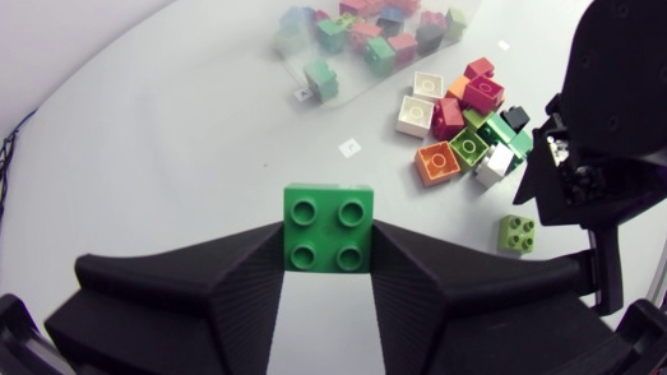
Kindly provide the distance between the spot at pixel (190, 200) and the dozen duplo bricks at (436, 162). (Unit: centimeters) Looks like 24.4 centimeters.
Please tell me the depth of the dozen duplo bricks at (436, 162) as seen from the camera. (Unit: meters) 0.255 meters or so.
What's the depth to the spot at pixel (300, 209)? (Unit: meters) Depth: 0.105 meters.
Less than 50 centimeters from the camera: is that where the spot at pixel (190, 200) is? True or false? true
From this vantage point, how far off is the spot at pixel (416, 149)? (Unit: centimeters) Maybe 27.7 centimeters.
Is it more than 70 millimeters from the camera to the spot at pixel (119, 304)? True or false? false
